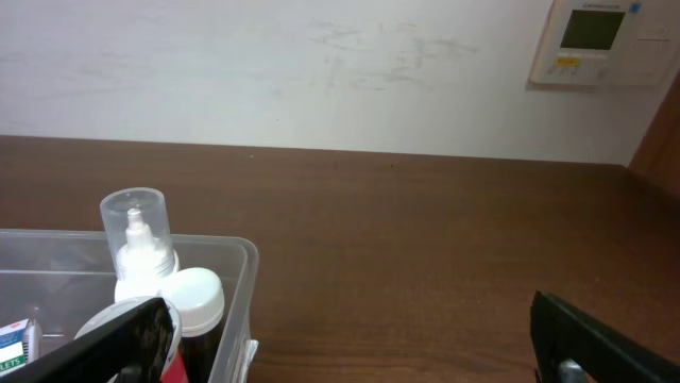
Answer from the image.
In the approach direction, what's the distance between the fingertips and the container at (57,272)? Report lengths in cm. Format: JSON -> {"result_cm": 12}
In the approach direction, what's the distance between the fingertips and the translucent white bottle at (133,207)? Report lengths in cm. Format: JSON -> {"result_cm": 9}
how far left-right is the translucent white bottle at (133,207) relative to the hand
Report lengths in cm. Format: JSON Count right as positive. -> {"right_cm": -11}
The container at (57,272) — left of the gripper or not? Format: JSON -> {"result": true}
